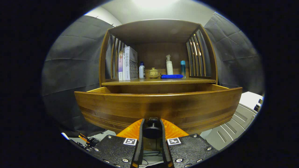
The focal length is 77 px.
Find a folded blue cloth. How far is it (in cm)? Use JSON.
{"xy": [172, 76], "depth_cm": 44.4}
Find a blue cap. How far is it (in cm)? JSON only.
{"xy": [142, 63], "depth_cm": 49.6}
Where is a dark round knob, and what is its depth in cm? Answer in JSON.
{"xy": [151, 131], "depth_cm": 10.1}
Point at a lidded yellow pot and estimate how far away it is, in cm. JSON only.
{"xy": [153, 72], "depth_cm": 49.7}
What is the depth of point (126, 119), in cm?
14.8
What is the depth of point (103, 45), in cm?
27.7
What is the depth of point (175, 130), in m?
0.089
